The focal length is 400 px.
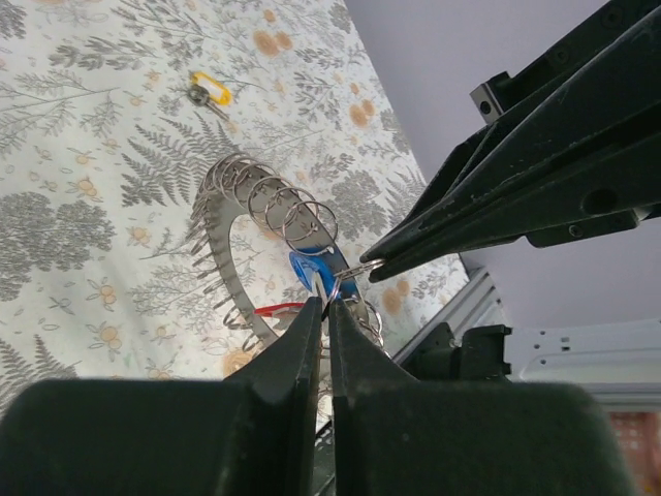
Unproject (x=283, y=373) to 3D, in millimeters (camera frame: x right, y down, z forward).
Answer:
(-10, 24, 80)

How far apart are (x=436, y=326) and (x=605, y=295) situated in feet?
1.08

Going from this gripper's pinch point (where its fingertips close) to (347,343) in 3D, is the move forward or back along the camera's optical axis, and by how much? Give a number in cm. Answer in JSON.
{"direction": "back", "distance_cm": 5.1}

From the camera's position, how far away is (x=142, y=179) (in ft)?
1.27

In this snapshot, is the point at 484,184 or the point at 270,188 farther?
the point at 270,188

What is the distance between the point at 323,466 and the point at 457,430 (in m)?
0.46

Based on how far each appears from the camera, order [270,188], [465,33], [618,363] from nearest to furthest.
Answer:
[270,188]
[618,363]
[465,33]

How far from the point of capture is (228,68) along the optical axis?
499 millimetres

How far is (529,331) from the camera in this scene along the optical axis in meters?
0.46

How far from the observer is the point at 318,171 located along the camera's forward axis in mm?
559

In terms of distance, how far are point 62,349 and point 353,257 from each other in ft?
1.16

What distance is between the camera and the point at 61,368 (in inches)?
12.00

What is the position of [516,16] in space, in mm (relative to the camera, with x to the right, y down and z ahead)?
(293, -377, 631)

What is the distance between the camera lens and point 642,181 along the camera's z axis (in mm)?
114

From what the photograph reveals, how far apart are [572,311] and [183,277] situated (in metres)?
0.70

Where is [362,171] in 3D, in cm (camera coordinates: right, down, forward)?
(4.5, -12.8, 62.6)

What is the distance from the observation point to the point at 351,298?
0.15 m

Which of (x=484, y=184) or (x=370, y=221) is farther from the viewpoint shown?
(x=370, y=221)

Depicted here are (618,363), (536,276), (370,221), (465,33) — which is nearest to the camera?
(618,363)

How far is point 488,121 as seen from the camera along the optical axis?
0.18m

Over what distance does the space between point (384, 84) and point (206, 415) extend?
0.85 metres

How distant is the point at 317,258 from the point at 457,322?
0.59 m

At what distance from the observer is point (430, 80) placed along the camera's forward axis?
0.75 metres

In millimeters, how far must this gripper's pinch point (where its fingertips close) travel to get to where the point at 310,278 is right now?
14

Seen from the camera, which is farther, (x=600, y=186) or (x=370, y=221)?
(x=370, y=221)

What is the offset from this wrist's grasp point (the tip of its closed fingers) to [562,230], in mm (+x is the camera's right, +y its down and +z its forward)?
(100, -28, 18)

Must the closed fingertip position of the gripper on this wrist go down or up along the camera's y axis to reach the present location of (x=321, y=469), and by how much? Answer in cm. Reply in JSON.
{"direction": "down", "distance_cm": 21.7}
